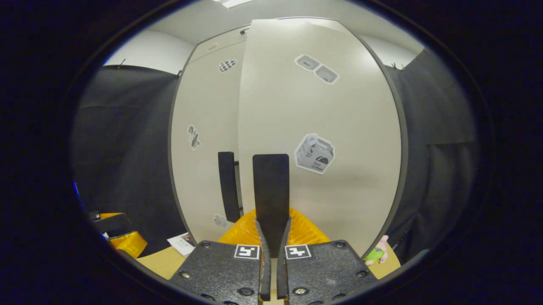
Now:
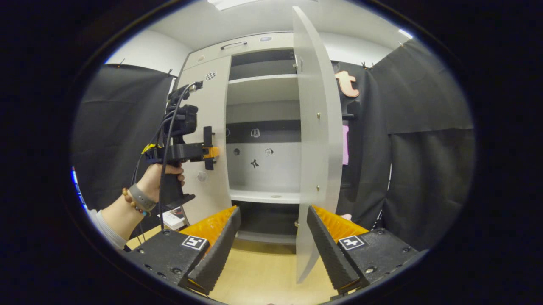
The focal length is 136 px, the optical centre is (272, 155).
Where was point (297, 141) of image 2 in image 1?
hidden
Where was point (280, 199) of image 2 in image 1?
hidden
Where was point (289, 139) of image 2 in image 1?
hidden
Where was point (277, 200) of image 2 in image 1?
hidden
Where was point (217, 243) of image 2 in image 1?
on the gripper
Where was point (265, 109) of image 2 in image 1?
hidden
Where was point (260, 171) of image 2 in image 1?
hidden
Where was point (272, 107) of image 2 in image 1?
hidden
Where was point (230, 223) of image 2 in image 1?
on the gripper
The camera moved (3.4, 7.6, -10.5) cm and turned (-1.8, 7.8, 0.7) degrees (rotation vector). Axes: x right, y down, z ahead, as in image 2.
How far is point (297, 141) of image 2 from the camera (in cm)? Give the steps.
Same point in image 1: hidden, so can't triangulate
Depth ~ 62.4 cm
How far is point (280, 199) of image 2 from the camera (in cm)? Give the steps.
Same point in image 1: hidden, so can't triangulate
Depth ~ 40.9 cm
